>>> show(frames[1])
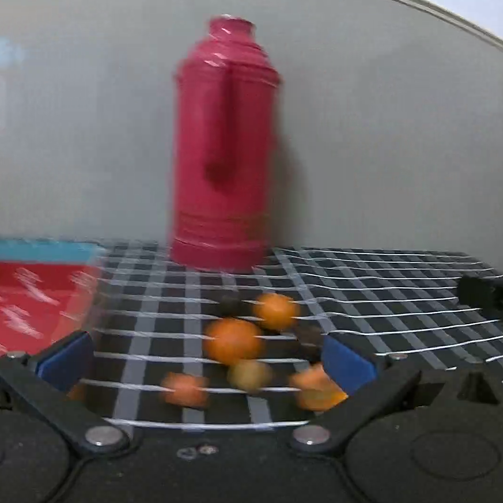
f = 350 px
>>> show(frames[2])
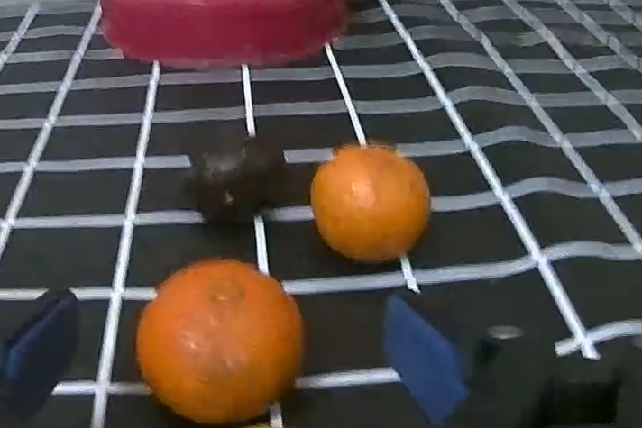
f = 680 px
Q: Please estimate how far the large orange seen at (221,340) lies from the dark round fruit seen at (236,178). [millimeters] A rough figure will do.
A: 84mm.
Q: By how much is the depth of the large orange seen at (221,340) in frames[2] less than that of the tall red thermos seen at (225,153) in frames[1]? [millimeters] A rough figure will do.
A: 273mm.
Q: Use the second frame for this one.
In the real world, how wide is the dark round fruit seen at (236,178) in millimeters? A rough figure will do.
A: 35mm.
